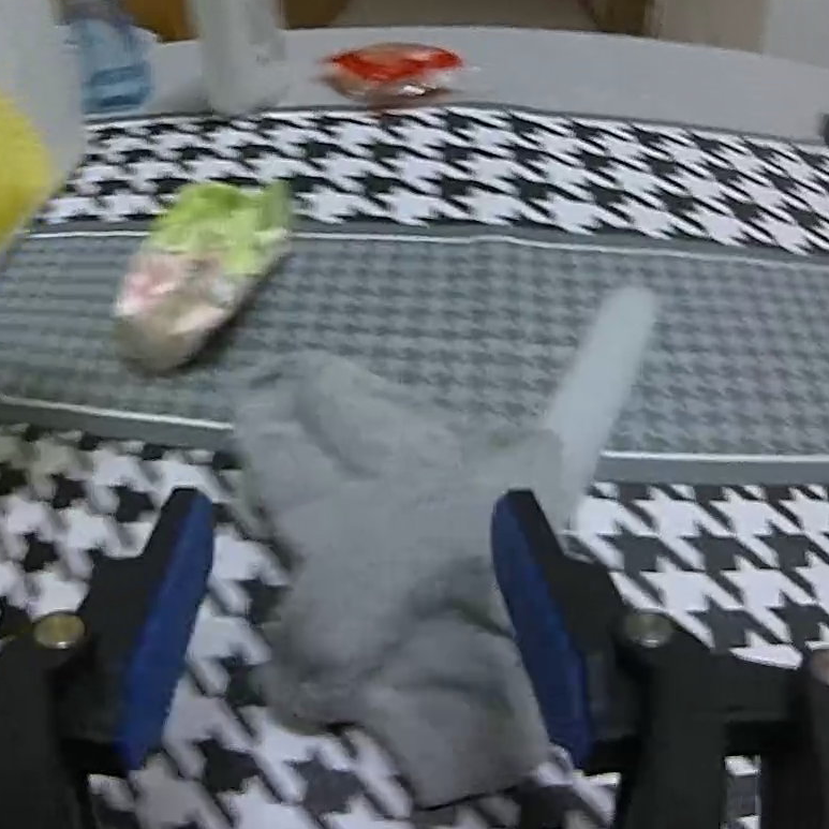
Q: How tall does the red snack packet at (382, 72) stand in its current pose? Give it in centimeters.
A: Its top is 2.6 centimeters up.
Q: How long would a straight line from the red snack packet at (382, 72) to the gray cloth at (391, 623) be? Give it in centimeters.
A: I get 31.0 centimeters.
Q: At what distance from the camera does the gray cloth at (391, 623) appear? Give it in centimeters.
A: It's about 13.5 centimeters away.
